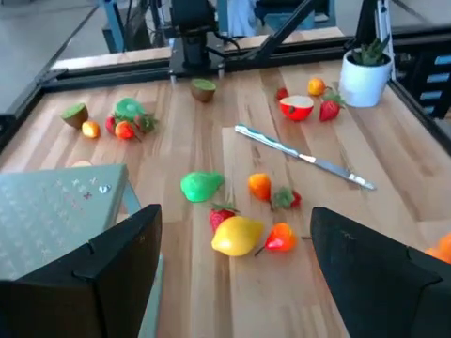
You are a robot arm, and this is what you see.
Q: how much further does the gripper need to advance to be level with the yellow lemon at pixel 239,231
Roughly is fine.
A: The gripper's remaining advance to be level with the yellow lemon at pixel 239,231 is 19 centimetres.
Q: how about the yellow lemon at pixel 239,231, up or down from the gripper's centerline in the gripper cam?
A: Pointing the TCP at the yellow lemon at pixel 239,231 means moving it in the image down.
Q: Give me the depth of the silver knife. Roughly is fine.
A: The silver knife sits 51 centimetres from the camera.
